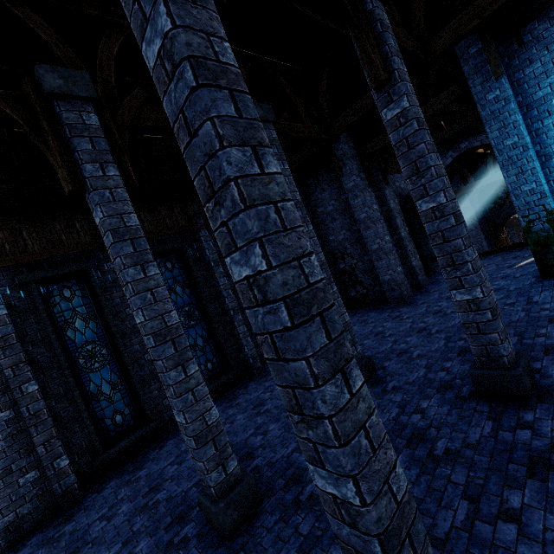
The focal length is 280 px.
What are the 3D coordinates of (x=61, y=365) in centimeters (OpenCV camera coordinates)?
(-560, 230, 718)

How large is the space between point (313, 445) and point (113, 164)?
4653 mm

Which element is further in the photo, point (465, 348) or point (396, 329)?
point (396, 329)

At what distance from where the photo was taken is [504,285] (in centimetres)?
960

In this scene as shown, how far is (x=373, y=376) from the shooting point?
693cm

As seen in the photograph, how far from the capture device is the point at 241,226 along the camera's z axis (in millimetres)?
1783

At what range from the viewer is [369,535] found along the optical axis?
1.79 metres

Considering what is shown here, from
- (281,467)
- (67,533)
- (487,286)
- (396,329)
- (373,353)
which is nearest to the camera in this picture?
(487,286)

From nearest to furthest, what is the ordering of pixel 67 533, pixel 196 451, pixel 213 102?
pixel 213 102 → pixel 196 451 → pixel 67 533

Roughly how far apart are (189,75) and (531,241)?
36.2 ft

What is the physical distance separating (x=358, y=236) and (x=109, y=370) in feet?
36.5

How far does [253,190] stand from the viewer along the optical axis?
5.83 ft

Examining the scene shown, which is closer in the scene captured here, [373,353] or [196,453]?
[196,453]

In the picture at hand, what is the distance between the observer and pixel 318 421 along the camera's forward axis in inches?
71.6

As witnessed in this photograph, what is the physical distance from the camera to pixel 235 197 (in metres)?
1.76

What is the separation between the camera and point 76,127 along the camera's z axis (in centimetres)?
404

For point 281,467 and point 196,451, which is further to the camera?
point 281,467

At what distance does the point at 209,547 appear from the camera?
400 centimetres

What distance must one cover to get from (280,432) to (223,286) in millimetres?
5616

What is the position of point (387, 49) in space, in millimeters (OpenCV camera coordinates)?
(1740, -3582, 4367)

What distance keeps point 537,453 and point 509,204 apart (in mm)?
26167

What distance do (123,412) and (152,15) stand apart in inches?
358

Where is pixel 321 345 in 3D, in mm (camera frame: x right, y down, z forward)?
(293, 453, 1823)
